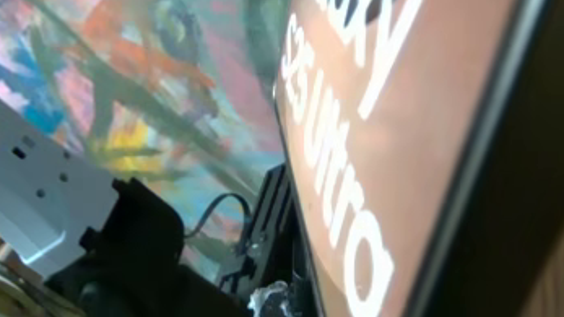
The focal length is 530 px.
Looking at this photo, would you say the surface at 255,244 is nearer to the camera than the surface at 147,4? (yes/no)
Yes.
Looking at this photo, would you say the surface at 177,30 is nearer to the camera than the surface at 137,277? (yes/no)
No.
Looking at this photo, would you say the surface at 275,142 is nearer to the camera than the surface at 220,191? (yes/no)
Yes.
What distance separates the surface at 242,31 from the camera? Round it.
Approximately 95 cm.
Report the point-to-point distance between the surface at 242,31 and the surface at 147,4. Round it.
Approximately 19 cm.
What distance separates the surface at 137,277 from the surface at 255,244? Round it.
Approximately 15 cm.
